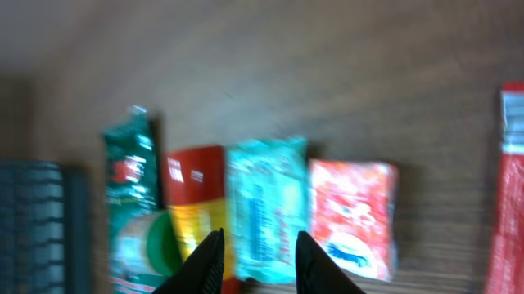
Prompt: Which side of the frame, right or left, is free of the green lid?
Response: right

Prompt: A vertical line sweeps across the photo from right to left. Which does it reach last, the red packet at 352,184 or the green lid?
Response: the green lid

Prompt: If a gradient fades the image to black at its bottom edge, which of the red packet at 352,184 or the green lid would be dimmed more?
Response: the green lid

